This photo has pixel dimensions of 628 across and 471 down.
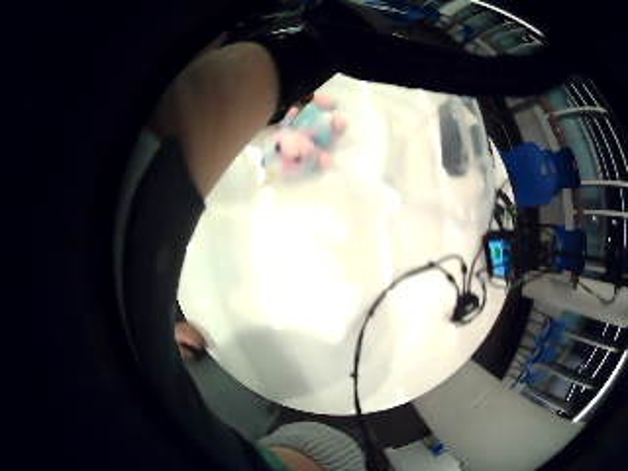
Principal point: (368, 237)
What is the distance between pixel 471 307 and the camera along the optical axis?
0.978 ft
